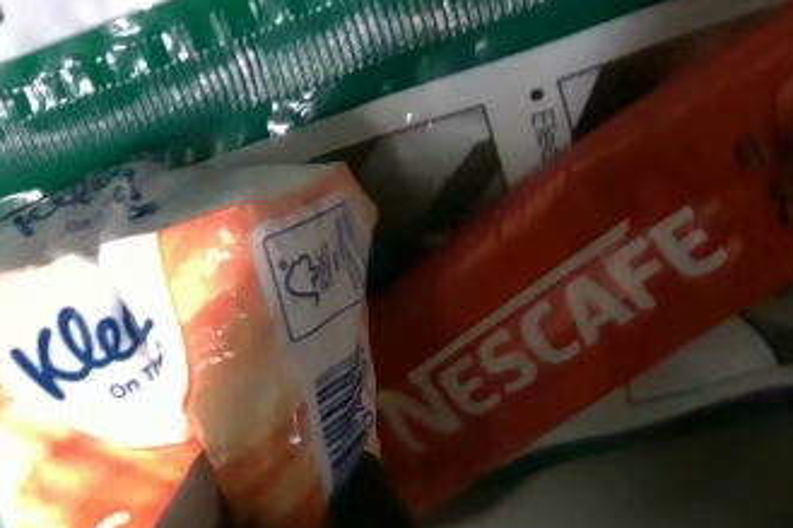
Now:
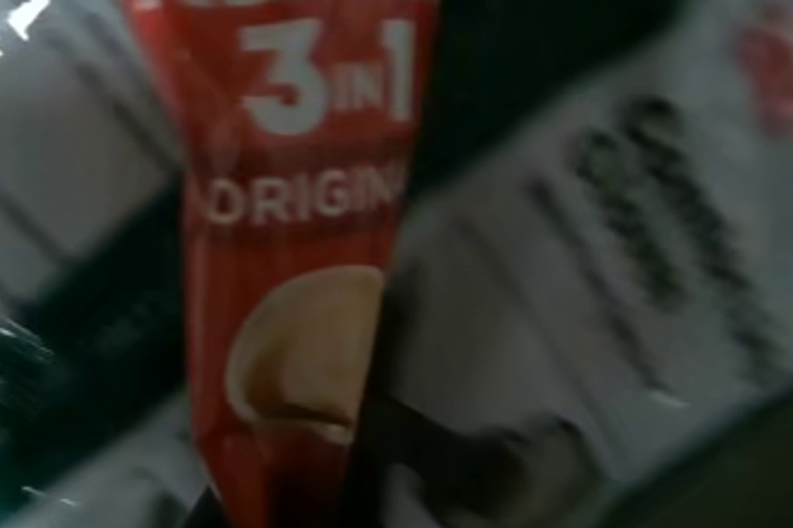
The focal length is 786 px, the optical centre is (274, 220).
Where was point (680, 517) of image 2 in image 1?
out of view
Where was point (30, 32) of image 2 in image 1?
out of view
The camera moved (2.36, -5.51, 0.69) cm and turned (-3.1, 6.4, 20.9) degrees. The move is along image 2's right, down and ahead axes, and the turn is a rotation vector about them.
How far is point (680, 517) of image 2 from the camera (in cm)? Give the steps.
In image 1: out of view, so can't triangulate
Depth ≈ 11.3 cm
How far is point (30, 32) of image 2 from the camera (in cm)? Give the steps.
In image 1: out of view, so can't triangulate
Depth ≈ 7.4 cm
